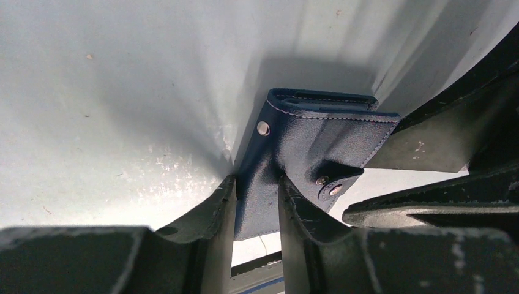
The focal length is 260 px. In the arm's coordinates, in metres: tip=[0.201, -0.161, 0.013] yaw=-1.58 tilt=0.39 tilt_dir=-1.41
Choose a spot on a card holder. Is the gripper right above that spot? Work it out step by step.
Card holder: at (321, 133)
Going straight down, the gripper lands at: (258, 181)
Error right in the picture ≈ 0.029 m
Error up in the picture ≈ 0.034 m
Picture right, in the arm's axes = (cos(yaw), sin(yaw)) = (cos(-1.58), sin(-1.58)) = (-0.009, -1.000)
Picture up, in the arm's axes = (-sin(yaw), cos(yaw)) = (1.000, -0.009)
Move = error right * picture right + error up * picture up = 0.029 * (-0.009, -1.000) + 0.034 * (1.000, -0.009) = (0.034, -0.029) m
Target = tip + move = (0.201, -0.161) + (0.034, -0.029) = (0.235, -0.190) m
Length of the move = sqrt(0.034^2 + (-0.029)^2) = 0.045 m
Lined up (within 0.02 m)? 0.045 >= 0.02, so no
